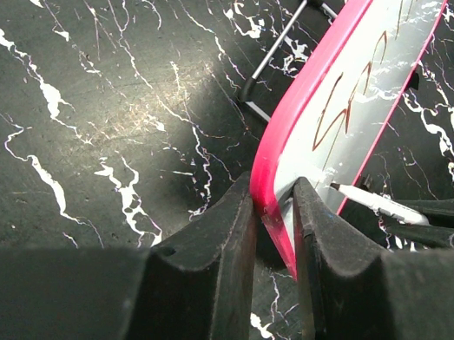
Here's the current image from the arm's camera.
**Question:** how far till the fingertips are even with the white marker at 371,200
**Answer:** 41 mm

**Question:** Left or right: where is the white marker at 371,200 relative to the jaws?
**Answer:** right

